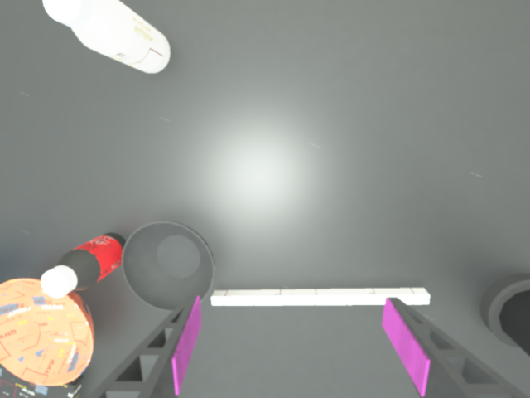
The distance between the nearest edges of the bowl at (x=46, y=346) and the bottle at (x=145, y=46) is 0.287 m.
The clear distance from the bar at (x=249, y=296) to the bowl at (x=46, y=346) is 0.158 m.
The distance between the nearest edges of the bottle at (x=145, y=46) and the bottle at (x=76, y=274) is 0.213 m.
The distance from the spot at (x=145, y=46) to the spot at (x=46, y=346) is 0.444 m.
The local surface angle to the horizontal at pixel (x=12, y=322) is 50°.
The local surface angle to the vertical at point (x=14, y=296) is 39°.
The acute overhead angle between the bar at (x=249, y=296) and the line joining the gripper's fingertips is 4°.
